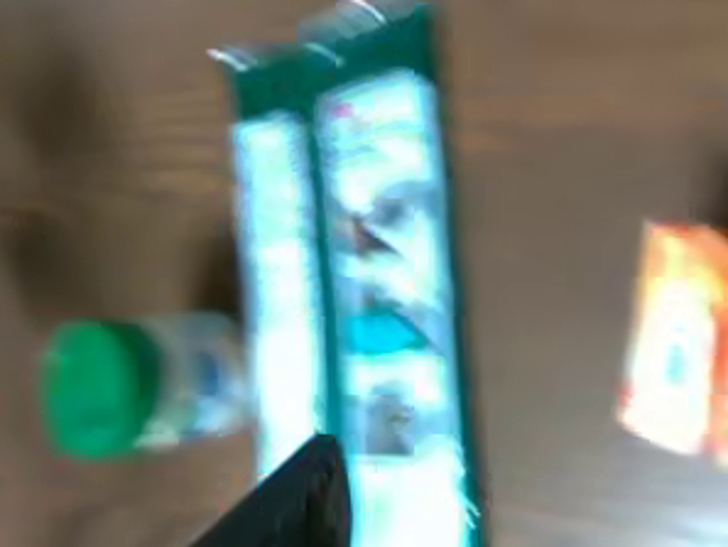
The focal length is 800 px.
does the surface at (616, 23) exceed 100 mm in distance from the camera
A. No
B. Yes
B. Yes
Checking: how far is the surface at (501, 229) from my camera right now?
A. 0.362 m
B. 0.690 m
A. 0.362 m
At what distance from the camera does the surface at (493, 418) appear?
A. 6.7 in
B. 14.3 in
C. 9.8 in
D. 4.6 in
B. 14.3 in
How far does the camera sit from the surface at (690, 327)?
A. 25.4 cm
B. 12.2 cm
A. 25.4 cm
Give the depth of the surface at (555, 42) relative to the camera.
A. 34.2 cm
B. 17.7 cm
A. 34.2 cm
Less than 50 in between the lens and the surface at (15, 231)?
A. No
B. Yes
B. Yes
